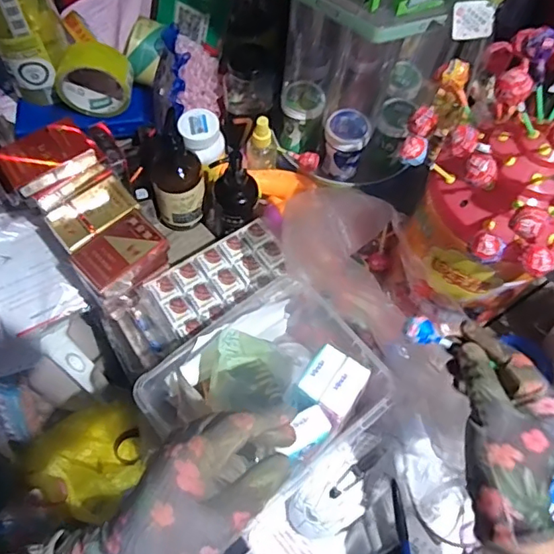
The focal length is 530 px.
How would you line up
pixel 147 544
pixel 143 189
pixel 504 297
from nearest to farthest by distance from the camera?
pixel 147 544 < pixel 504 297 < pixel 143 189

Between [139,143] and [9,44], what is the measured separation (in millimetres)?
190

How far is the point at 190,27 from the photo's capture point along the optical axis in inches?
27.34

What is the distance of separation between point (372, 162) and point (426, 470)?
1.209 ft

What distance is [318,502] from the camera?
519mm

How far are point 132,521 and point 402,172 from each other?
510 millimetres

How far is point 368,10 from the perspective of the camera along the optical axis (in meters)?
0.467

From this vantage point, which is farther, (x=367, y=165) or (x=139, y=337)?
(x=367, y=165)

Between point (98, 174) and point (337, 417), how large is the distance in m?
0.358

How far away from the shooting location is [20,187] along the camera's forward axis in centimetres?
51.5

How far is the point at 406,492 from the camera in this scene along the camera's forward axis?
54.7cm

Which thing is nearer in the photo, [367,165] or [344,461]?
[344,461]

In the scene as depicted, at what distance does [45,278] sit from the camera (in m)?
0.632

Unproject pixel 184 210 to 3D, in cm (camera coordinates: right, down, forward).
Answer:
(-11.3, -8.0, 63.3)

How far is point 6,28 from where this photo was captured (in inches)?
22.99

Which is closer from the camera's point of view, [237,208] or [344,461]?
[344,461]

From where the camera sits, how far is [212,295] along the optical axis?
559 mm

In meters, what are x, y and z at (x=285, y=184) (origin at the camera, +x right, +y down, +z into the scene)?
(0.009, -0.117, 0.671)

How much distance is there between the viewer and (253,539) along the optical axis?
1.770 feet

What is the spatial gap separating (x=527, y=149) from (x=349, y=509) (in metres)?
0.362

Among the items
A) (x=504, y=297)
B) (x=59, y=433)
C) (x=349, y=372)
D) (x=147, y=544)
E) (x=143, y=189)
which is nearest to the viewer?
(x=147, y=544)

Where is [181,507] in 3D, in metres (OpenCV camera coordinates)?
(-0.059, 0.140, 0.326)

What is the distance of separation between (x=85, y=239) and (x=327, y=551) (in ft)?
1.295
